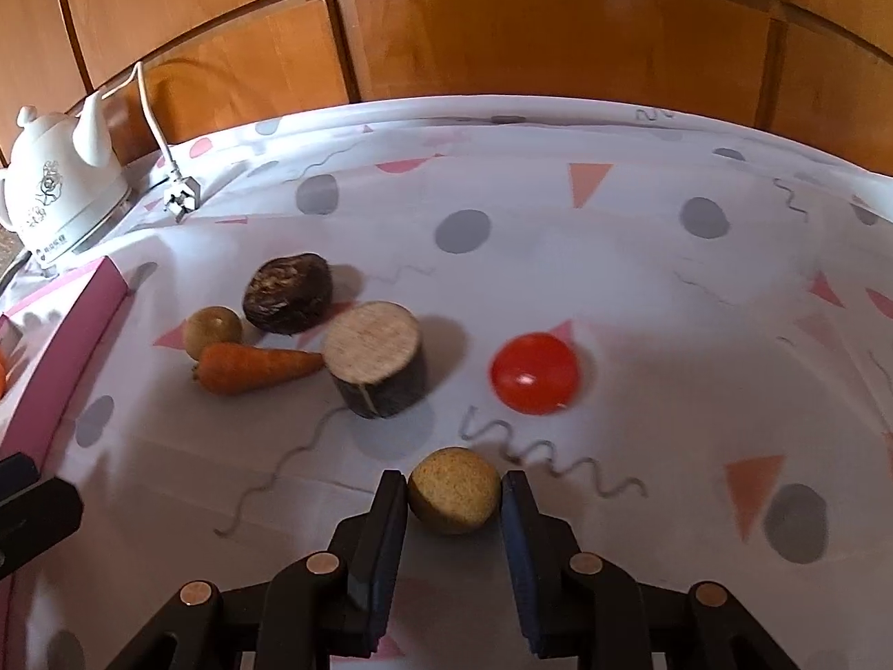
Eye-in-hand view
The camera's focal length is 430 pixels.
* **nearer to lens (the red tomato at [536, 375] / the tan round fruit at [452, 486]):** the tan round fruit
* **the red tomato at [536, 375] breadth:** 2.9 cm
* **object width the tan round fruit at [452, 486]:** 2.4 cm
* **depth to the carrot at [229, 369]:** 15.2 cm
